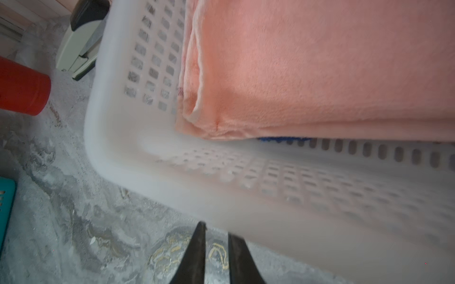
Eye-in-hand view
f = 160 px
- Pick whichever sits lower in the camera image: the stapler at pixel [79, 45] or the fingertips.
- The fingertips are lower in the camera image.
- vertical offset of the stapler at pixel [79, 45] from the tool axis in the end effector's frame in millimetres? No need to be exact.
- Go 99 mm up.
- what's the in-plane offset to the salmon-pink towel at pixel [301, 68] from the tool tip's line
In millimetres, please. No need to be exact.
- 65 mm to the right and 78 mm up in the gripper's frame.
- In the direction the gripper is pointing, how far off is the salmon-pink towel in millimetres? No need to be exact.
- Around 68 mm to go.
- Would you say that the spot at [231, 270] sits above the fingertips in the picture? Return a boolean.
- False.
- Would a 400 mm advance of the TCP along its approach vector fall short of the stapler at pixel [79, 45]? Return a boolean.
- False
